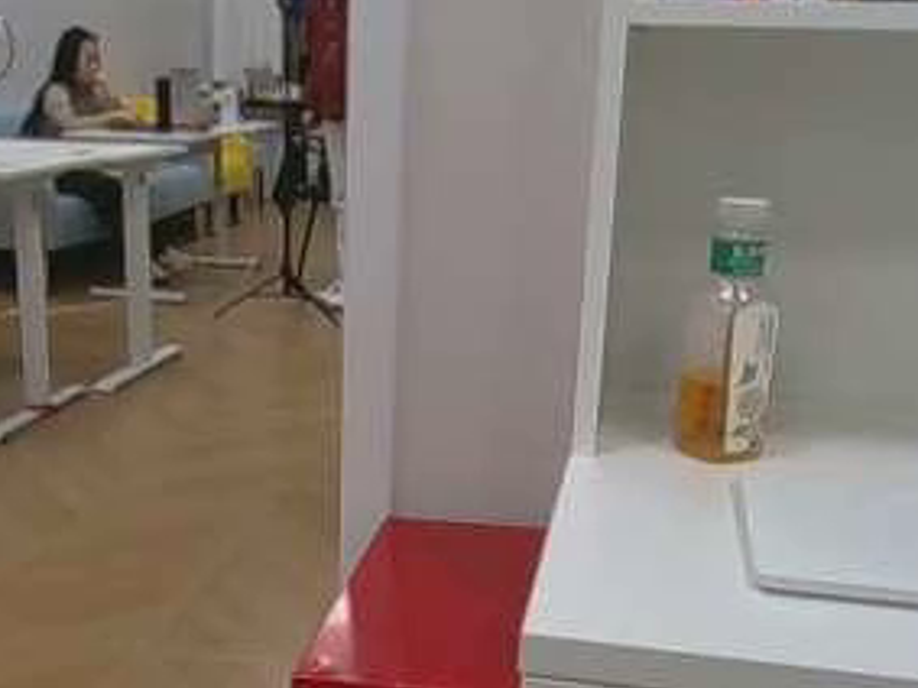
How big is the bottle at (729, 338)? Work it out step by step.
Actual span ≈ 20.2 cm
Opposite edges: (714, 462), (747, 198)
Span in pixels = √((747 - 714)² + (462 - 198)²) = 266 px
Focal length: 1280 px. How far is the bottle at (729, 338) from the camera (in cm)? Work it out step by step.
Distance = focal length · actual span / span in pixels = 1280 · 20.2 / 266 = 97.2 cm
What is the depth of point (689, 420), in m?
1.007
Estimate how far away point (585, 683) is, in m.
0.703
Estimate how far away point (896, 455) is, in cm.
103.5
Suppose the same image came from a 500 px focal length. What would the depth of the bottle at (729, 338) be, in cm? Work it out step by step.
Distance = focal length · actual span / span in pixels = 500 · 20.2 / 266 = 38.0 cm
